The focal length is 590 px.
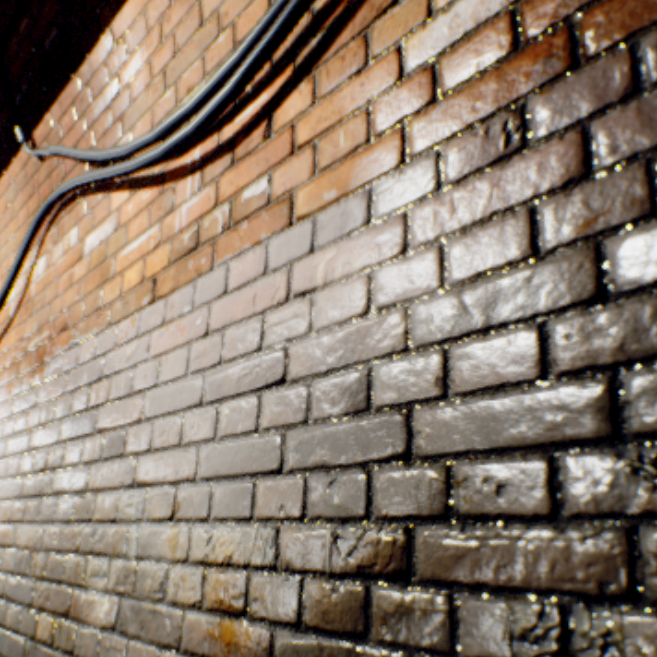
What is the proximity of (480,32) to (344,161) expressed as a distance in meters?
0.33

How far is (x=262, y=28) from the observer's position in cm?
148

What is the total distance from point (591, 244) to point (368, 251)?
0.42 meters

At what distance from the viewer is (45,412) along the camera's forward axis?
87.4 inches

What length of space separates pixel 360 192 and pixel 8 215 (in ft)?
8.75

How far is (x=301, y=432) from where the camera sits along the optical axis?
1.14 metres

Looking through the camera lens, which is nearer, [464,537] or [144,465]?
[464,537]

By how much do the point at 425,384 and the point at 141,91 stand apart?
5.60 ft

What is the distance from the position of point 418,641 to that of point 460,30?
40.6 inches

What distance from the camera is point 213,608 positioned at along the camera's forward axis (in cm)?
118

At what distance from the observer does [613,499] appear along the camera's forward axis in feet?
2.38

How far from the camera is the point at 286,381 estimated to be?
122 cm

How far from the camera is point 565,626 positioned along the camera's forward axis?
0.71 meters

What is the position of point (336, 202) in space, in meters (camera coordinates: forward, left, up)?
(1.26, -0.01, 0.26)

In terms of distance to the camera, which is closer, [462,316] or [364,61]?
[462,316]

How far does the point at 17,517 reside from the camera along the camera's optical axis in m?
2.15

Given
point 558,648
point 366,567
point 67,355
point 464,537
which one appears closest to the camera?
point 558,648

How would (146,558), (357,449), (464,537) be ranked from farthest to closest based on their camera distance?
(146,558), (357,449), (464,537)

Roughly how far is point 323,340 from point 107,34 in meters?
1.84

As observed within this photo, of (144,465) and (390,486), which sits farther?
(144,465)

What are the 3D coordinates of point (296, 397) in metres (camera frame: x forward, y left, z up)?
(1.18, 0.07, -0.14)

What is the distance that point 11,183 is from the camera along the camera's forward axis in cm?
309

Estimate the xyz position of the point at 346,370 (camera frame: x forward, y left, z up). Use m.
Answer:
(1.11, -0.03, -0.08)
